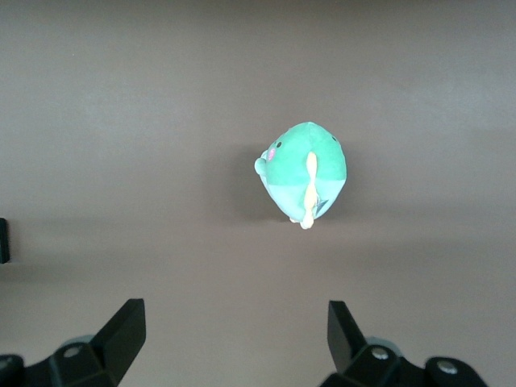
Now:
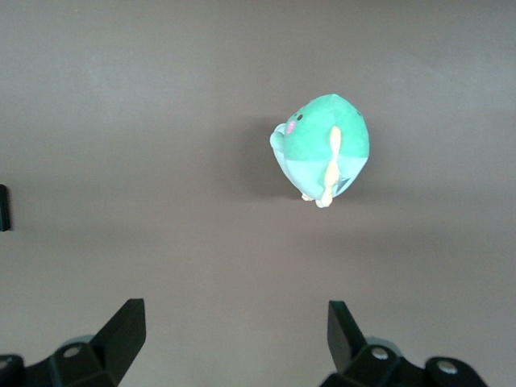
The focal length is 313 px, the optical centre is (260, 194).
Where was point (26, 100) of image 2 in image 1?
[26, 137]
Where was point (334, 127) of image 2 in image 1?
[310, 153]
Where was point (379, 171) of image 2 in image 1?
[364, 191]
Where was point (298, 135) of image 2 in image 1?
[278, 161]
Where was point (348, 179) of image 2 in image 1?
[327, 201]
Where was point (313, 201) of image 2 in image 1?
[298, 223]
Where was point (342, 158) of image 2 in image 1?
[319, 181]
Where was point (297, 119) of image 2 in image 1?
[276, 146]
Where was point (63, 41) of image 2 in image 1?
[61, 82]
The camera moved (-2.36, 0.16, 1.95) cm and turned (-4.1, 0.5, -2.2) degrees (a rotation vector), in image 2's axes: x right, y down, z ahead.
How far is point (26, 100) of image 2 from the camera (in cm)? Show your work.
Same point in image 1: (26, 137)
Lens distortion: small
With the camera's turn undone = (26, 137) rotated by (4.1, -0.5, 2.2) degrees = (21, 104)
Shift in x = 21 - 26 = -5 px, too small to triangulate
Estimated depth ≈ 51.5 cm
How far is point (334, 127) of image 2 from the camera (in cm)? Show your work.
Same point in image 1: (310, 153)
Lens distortion: small
With the camera's turn undone = (310, 153) rotated by (4.1, -0.5, 2.2) degrees = (310, 132)
Shift in x = 310 - 334 = -24 px
Pixels from centre = 310 - 260 = 50 px
Depth = (focal length * move right - pixels from centre * move ahead) / shift = (313 * (-2.36) - 50 * 1.95) / (-24) = (-738.68 - 97.5) / (-24) = -836.18 / (-24) = 34.8 cm
